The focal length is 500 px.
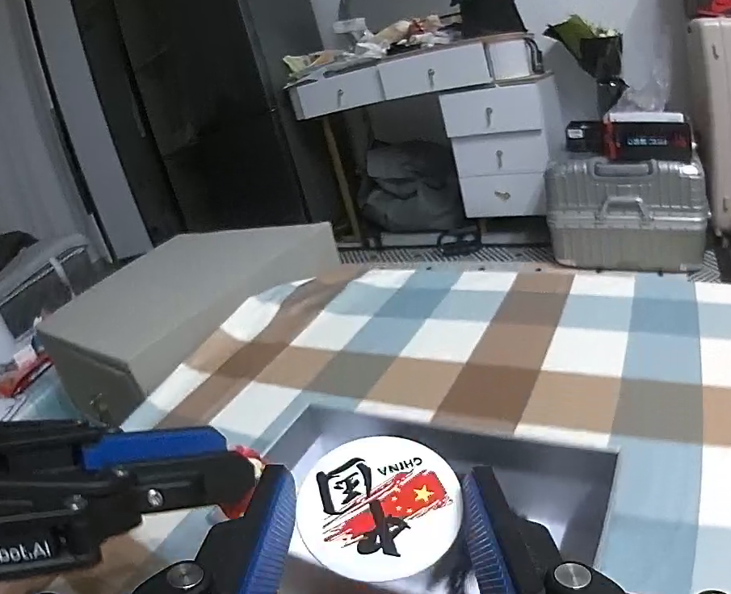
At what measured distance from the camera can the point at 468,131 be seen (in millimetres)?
1604

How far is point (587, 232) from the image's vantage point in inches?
51.32

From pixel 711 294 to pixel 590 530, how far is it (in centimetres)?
29.8

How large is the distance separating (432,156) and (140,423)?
5.728ft

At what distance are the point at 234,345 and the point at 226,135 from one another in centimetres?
182.2

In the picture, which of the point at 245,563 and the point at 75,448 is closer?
the point at 245,563

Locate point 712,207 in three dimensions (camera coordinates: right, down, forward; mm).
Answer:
(1061, -309, 1255)

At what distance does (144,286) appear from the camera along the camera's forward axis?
691 mm

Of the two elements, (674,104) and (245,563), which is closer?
(245,563)

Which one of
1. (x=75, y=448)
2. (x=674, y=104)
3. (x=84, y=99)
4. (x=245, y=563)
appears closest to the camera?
(x=245, y=563)

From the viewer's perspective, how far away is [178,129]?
2.293 m

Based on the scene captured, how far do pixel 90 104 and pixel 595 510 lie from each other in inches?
125.00

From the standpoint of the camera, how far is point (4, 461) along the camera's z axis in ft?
0.482

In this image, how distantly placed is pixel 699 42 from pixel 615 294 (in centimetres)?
125.2

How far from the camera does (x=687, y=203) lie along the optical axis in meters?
1.119

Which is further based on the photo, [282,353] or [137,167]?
[137,167]

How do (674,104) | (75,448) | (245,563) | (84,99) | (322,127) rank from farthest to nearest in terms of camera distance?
(84,99), (322,127), (674,104), (75,448), (245,563)

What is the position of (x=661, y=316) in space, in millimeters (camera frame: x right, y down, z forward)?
(257, 12, 380)

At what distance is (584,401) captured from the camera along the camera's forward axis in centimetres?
31.9

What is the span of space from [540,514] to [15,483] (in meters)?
0.242

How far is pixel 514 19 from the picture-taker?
1431mm

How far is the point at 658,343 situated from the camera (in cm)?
35.0

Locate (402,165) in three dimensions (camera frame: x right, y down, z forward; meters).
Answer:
(0.149, -0.538, 1.988)
